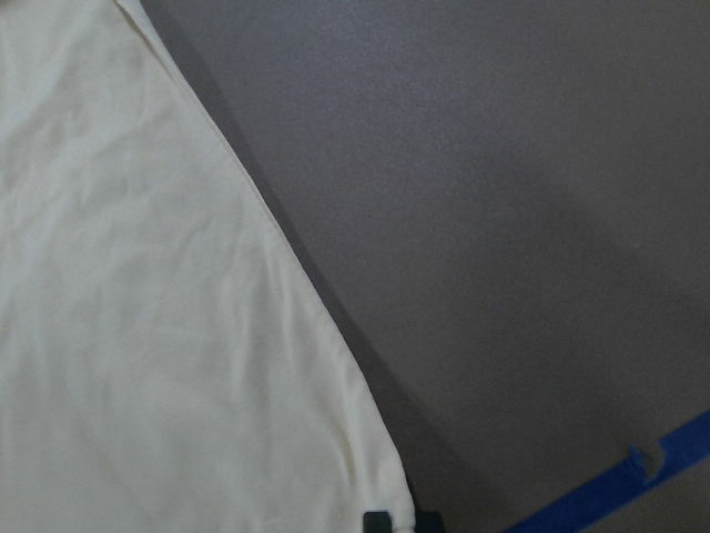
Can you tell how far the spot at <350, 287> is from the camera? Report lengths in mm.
Around 189mm
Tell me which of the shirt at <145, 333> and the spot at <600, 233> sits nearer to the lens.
The spot at <600, 233>
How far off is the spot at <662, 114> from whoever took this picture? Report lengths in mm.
Around 179mm
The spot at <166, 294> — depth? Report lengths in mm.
Around 206mm
